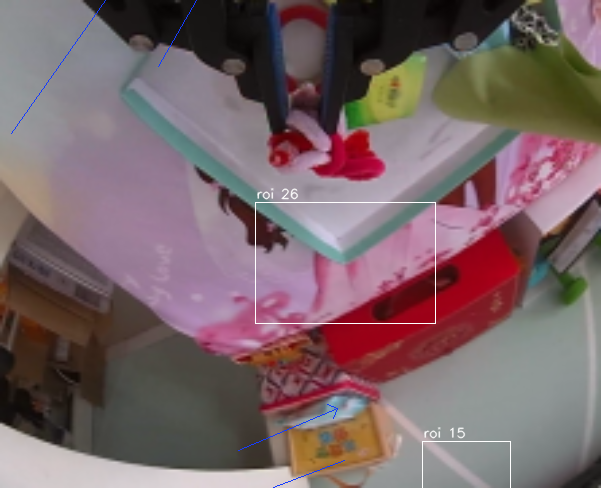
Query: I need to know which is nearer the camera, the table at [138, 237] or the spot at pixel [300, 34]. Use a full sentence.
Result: Between the table at [138, 237] and the spot at pixel [300, 34], the one more in the foreground is the spot at pixel [300, 34].
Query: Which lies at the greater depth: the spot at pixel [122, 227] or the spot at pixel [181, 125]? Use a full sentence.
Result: Out of the spot at pixel [122, 227] and the spot at pixel [181, 125], the one further from the camera is the spot at pixel [122, 227].
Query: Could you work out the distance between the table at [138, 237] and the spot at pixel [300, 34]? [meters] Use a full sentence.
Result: Going straight from the table at [138, 237] to the spot at pixel [300, 34] covers 0.208 m.
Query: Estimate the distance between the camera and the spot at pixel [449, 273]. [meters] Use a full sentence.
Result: The scene depth at the spot at pixel [449, 273] is 0.431 m.
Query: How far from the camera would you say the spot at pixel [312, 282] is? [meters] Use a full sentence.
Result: The distance between the camera and the spot at pixel [312, 282] comes out to 0.333 m.
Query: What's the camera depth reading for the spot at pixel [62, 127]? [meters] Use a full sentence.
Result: The range from the camera to the spot at pixel [62, 127] is 0.159 m.
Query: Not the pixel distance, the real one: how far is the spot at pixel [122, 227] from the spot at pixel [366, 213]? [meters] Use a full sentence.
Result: The straight-line distance between the spot at pixel [122, 227] and the spot at pixel [366, 213] is 0.220 m.
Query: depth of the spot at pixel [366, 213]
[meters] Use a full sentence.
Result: The camera is separated from the spot at pixel [366, 213] by 0.277 m.
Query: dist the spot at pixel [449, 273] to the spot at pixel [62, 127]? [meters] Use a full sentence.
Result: Taking depth into account, the spot at pixel [449, 273] and the spot at pixel [62, 127] are 0.502 m apart.
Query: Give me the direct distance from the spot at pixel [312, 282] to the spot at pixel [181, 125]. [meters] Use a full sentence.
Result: Measured in 3D, the distance from the spot at pixel [312, 282] to the spot at pixel [181, 125] is 0.217 m.
